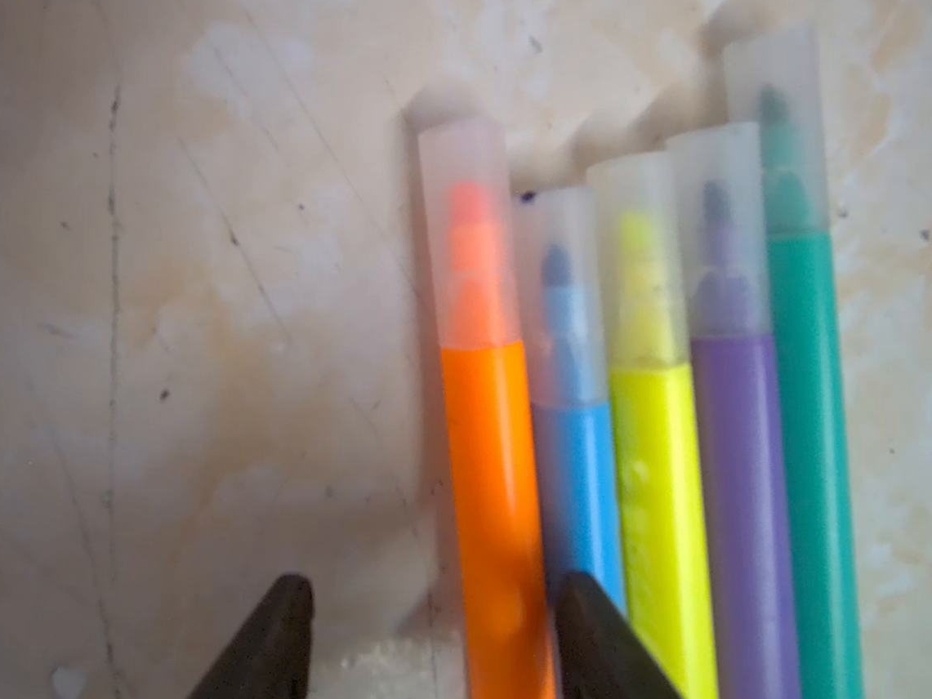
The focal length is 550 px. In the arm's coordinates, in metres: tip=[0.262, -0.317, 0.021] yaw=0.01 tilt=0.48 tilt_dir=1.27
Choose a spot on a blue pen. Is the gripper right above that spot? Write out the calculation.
Blue pen: at (580, 471)
Going straight down, the gripper lands at: (421, 573)
Gap right in the picture ≈ 0.026 m
Gap up in the picture ≈ 0.021 m
Picture right, in the arm's axes = (cos(yaw), sin(yaw)) = (cos(0.01), sin(0.01)) = (1.000, 0.010)
Picture up, in the arm's axes = (-sin(yaw), cos(yaw)) = (-0.010, 1.000)
Move = gap right · picture right + gap up · picture up = 0.026 · (1.000, 0.010) + 0.021 · (-0.010, 1.000) = (0.026, 0.021) m
Goal = tip + move = (0.262, -0.317) + (0.026, 0.021) = (0.288, -0.296) m
Length of the move = √(0.026² + 0.021²) = 0.033 m
Lined up (within 0.02 m)? 0.033 ≥ 0.02, so no
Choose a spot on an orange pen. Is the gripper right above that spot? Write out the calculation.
Orange pen: at (490, 489)
Going straight down, the gripper lands at: (421, 573)
Gap right in the picture ≈ 0.010 m
Gap up in the picture ≈ 0.019 m
Picture right, in the arm's axes = (cos(yaw), sin(yaw)) = (cos(0.01), sin(0.01)) = (1.000, 0.010)
Picture up, in the arm's axes = (-sin(yaw), cos(yaw)) = (-0.010, 1.000)
Move = gap right · picture right + gap up · picture up = 0.010 · (1.000, 0.010) + 0.019 · (-0.010, 1.000) = (0.010, 0.019) m
Goal = tip + move = (0.262, -0.317) + (0.010, 0.019) = (0.272, -0.298) m
Length of the move = √(0.010² + 0.019²) = 0.021 m
Lined up (within 0.02 m)? 0.021 ≥ 0.02, so no
